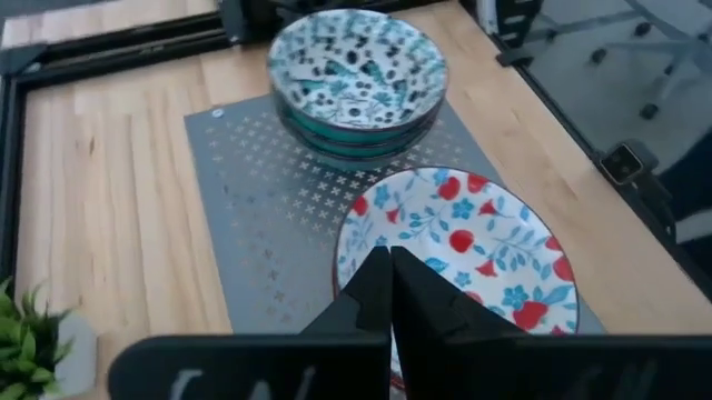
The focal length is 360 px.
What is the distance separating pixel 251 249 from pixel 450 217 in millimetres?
141

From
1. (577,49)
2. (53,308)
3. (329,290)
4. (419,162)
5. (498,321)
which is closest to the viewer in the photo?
(498,321)

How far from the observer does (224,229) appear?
26.6 centimetres

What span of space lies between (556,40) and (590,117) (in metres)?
0.540

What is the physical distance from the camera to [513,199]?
0.198 m

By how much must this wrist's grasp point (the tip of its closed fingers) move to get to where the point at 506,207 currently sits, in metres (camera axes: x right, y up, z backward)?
(0.072, 0.017, -0.091)

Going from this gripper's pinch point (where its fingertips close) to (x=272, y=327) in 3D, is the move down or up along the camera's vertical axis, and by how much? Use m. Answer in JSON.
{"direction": "down", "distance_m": 0.061}

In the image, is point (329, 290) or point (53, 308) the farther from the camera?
point (53, 308)

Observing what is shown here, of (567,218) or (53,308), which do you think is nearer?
(53,308)

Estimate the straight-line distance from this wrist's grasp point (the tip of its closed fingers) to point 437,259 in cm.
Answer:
11.9

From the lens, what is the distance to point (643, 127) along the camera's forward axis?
5.431 feet

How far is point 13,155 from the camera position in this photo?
46.5 centimetres

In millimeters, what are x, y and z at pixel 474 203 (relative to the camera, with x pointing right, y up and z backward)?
(67, 0, -209)

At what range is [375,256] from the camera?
0.315 feet

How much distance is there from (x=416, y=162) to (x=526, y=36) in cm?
69.5

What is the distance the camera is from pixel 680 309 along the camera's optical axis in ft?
1.313

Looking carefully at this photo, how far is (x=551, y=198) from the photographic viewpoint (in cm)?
46.7

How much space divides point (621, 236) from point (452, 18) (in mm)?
453

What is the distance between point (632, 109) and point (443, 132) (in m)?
1.900

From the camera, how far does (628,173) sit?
453 mm

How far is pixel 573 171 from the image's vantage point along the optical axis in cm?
48.9

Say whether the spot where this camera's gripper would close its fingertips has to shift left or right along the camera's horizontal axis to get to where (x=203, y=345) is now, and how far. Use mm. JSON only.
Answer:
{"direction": "left", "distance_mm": 25}

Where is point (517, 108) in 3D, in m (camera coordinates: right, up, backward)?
(0.240, 0.145, -0.542)

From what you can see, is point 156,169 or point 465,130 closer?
point 465,130

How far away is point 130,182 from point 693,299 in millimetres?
688

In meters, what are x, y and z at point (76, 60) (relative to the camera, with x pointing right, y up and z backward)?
(-0.434, 0.220, -0.546)

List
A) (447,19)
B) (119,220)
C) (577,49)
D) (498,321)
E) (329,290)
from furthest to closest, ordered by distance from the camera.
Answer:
(577,49), (447,19), (119,220), (329,290), (498,321)
